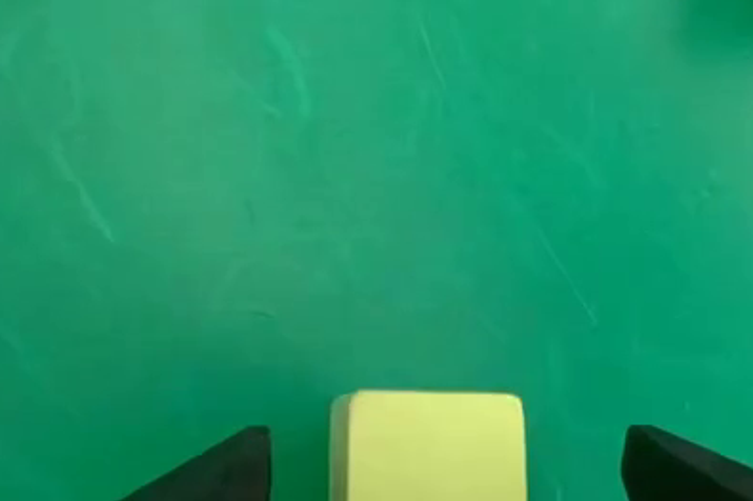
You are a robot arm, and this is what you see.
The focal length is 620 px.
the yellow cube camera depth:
9.7 centimetres
